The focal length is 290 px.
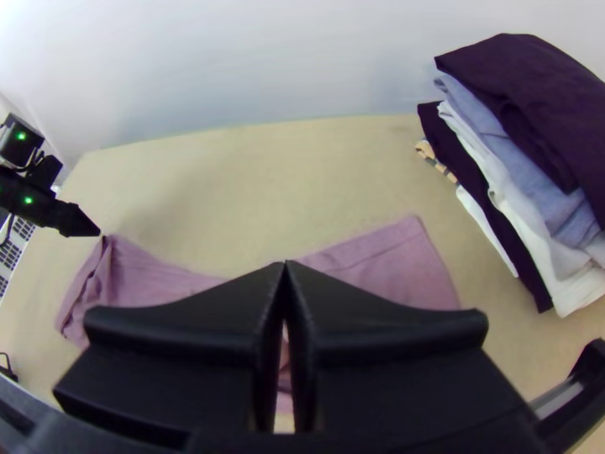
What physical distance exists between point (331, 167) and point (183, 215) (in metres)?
0.243

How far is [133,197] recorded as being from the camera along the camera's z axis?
1.631 feet

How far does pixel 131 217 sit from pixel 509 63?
24.53 inches

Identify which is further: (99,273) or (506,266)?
(99,273)

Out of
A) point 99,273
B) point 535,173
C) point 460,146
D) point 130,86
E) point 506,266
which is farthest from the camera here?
point 130,86

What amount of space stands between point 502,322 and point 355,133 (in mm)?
351

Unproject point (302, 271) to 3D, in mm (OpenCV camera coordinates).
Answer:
(0, 13, 87)

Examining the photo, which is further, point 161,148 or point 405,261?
point 161,148

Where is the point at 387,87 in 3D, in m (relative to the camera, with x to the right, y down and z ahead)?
(0.168, -0.265, 0.493)

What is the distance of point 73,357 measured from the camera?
1.043 ft

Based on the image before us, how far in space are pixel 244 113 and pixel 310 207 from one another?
0.346 meters

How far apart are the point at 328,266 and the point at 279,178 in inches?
6.53

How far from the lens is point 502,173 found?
253 millimetres

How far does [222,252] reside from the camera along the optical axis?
375mm

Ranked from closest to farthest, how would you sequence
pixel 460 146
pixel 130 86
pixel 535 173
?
pixel 535 173 → pixel 460 146 → pixel 130 86

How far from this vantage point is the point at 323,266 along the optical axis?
33.1cm

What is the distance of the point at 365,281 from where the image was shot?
0.308 meters

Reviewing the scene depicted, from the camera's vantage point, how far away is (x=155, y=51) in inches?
18.86

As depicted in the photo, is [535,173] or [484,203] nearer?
[535,173]

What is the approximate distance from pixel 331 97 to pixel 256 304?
557mm

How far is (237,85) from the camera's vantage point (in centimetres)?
54.4

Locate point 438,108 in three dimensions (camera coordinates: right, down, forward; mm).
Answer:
(181, -151, 327)

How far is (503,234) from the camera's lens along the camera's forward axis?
0.266 m
